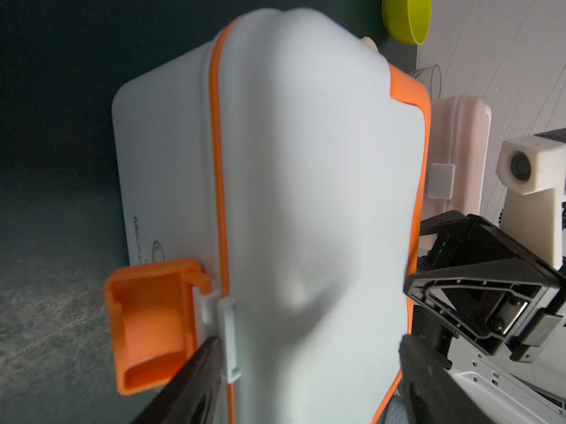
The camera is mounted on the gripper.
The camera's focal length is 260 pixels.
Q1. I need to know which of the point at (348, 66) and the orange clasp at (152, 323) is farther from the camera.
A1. the orange clasp at (152, 323)

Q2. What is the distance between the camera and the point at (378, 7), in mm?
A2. 391 millimetres

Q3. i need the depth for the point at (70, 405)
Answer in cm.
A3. 18.4 centimetres

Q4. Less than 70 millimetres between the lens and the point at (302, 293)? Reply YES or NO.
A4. NO

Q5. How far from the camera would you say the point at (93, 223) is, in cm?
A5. 17.8 centimetres

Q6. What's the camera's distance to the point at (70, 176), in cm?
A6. 16.7 centimetres

